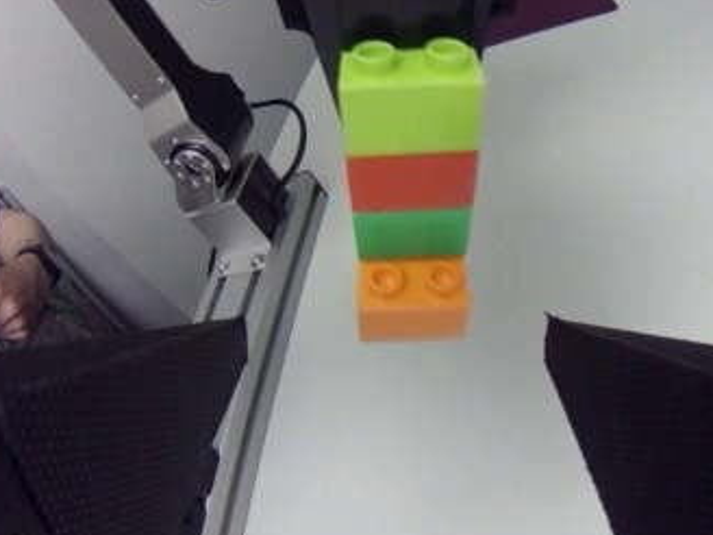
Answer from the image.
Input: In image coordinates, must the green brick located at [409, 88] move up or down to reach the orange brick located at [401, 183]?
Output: down
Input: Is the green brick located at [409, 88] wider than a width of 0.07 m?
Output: no
